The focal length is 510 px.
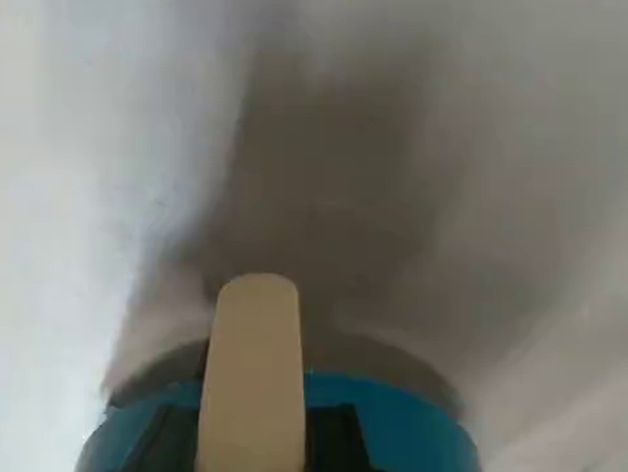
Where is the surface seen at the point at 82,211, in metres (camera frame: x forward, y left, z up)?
(0.197, 0.092, 0.010)

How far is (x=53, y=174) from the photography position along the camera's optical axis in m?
0.187

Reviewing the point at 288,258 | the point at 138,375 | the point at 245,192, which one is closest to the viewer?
the point at 245,192

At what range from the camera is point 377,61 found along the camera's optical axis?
170 millimetres

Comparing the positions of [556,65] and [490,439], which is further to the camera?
[490,439]

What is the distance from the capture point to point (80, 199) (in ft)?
0.635

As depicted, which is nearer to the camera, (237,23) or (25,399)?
(237,23)

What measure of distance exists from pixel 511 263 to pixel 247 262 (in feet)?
0.375

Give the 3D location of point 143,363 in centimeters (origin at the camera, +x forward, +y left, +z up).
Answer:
(25.2, 8.7, -6.5)

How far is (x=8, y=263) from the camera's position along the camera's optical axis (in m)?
0.210

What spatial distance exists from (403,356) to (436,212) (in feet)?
0.288

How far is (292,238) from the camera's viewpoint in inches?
8.28

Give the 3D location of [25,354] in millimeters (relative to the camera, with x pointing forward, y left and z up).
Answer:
(244, 145, -59)

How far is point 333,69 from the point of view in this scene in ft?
0.559

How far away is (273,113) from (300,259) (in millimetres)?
66

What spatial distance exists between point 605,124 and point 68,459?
33.4 centimetres

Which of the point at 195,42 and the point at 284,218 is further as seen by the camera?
the point at 284,218

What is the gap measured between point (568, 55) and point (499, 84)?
2.2 centimetres

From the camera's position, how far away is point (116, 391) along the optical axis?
0.264 meters

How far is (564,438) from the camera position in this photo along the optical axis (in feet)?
1.023

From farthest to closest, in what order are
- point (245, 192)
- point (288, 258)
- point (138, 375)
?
point (138, 375) → point (288, 258) → point (245, 192)

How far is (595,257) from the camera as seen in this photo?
0.225 metres

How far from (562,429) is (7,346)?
31.5cm
